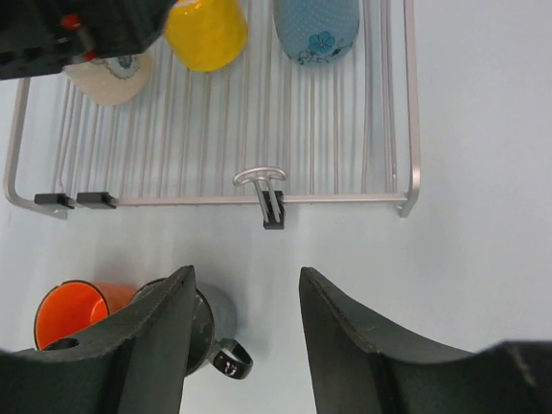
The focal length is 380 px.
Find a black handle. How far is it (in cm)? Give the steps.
Position in the image: (233, 361)
Edges: (219, 349), (248, 372)
Apparent size = √((248 - 219)² + (372 - 349)²) = 37 px
True size ≈ 3.3 cm
Depth = focal length · true size / apparent size = 380 · 3.3 / 37 = 33.9 cm
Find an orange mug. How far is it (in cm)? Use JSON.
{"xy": [76, 304], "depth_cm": 40.8}
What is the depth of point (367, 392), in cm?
6.6
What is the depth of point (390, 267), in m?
0.374
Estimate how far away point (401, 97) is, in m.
0.398
